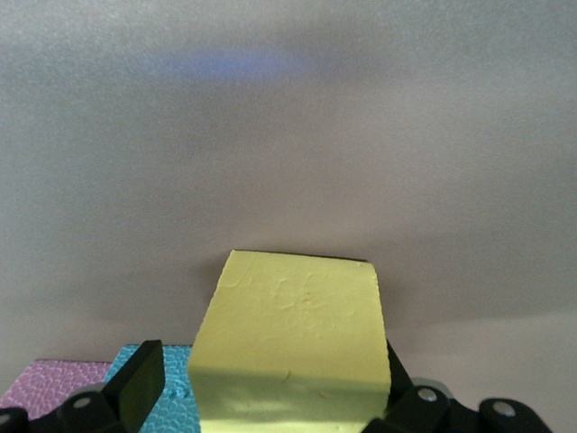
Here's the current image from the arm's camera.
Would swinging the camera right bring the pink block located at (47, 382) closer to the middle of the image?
no
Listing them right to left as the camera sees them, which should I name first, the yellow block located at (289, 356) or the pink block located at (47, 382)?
the yellow block
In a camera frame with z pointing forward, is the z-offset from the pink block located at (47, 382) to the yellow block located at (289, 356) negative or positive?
negative
